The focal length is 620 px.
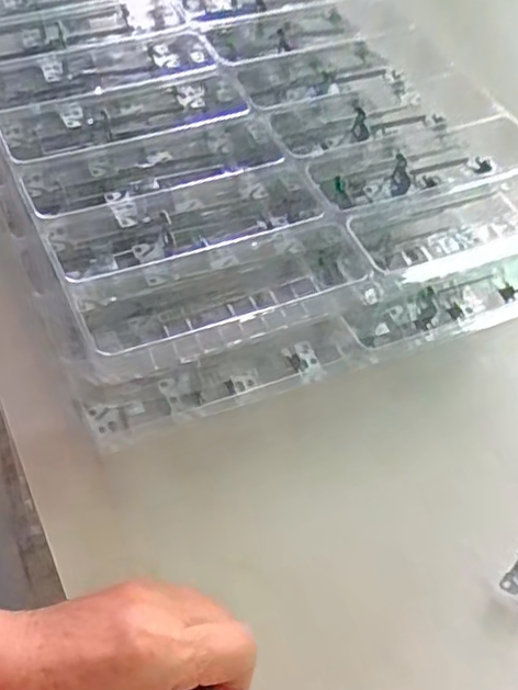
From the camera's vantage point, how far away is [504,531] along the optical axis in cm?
39.7

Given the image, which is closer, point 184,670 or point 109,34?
point 184,670

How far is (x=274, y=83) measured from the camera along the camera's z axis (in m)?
0.506

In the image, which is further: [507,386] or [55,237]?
[507,386]

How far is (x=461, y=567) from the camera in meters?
0.377

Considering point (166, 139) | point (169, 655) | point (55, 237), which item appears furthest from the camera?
point (166, 139)

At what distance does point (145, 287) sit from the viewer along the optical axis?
372 millimetres

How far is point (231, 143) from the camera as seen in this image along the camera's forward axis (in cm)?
46.4

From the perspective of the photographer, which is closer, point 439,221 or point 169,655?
point 169,655

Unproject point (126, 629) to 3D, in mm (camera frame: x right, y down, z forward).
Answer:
(-57, 124, 250)

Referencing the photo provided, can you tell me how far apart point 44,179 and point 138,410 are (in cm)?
18.0

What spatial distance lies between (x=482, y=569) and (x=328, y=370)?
0.501ft

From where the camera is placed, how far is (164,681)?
0.240 meters

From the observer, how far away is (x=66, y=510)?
368 mm

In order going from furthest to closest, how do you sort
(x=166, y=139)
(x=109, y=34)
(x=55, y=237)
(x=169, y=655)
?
(x=109, y=34) → (x=166, y=139) → (x=55, y=237) → (x=169, y=655)

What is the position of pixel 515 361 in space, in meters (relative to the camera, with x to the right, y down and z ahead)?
(0.183, 0.015, 0.481)

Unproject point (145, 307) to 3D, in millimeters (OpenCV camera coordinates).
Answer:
(-69, -21, 373)

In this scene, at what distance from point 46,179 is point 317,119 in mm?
197

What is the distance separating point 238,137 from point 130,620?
0.338m

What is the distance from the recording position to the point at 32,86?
474mm

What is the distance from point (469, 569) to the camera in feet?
1.236

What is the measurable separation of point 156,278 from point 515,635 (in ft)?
0.960

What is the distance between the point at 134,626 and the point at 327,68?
1.421 feet
